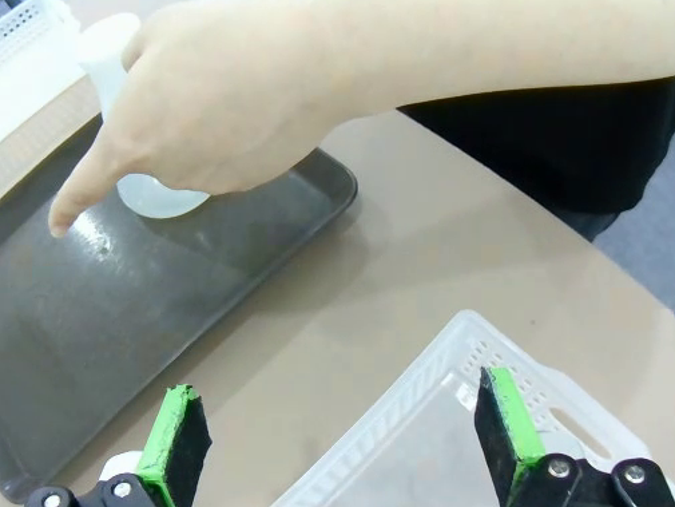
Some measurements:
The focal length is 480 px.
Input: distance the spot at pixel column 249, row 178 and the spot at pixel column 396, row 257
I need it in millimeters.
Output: The spot at pixel column 249, row 178 and the spot at pixel column 396, row 257 sit about 201 millimeters from each other.
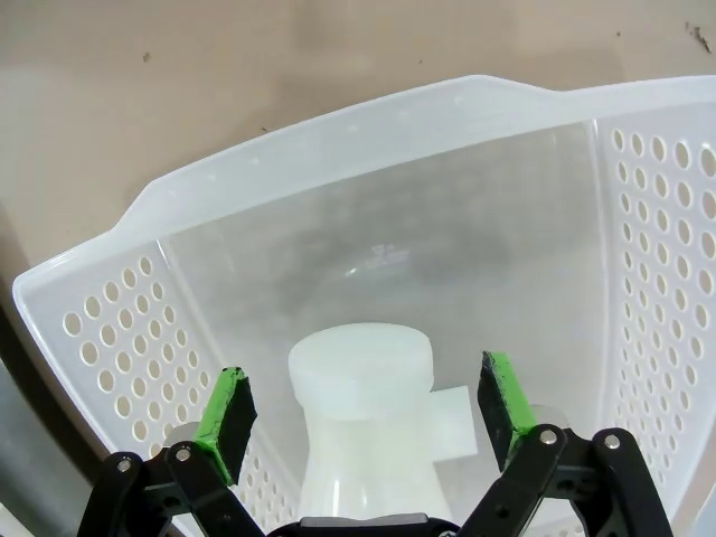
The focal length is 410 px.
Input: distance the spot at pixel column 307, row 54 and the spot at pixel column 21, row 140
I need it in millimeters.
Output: The spot at pixel column 307, row 54 and the spot at pixel column 21, row 140 sit about 156 millimeters from each other.
